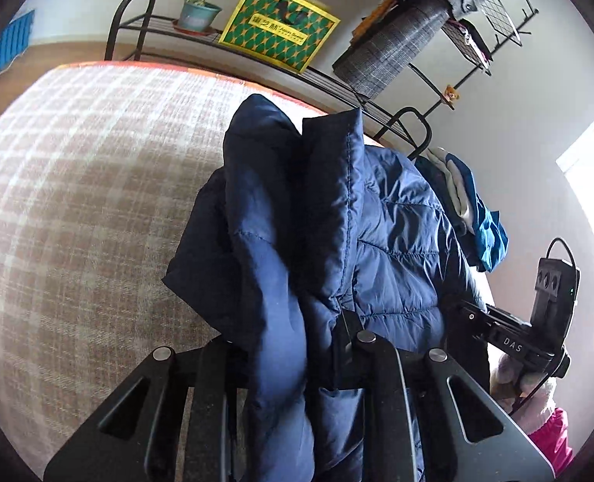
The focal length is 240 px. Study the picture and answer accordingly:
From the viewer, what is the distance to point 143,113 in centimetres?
22.9

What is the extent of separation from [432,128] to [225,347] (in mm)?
1597

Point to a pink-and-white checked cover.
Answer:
(85, 203)

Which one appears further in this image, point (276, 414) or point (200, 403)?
point (276, 414)

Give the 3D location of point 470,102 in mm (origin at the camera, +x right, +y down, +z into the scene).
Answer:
(1012, -797, 926)

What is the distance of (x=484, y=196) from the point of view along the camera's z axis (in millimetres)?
920

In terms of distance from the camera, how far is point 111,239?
0.154m

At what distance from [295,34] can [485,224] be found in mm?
869

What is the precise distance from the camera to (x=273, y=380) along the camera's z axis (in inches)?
2.85

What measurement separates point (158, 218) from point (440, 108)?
1599 millimetres

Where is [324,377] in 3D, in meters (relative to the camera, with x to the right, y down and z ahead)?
(0.010, 0.051, 0.078)

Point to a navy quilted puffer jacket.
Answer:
(328,226)

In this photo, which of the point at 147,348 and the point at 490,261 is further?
the point at 490,261

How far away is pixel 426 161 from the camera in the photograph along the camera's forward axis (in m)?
0.501

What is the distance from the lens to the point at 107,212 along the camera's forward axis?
0.524 ft

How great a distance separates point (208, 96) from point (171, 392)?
0.393 meters

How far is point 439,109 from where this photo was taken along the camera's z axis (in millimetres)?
1118

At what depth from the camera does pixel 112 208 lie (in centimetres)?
16.4

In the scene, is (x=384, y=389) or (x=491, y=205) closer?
(x=384, y=389)
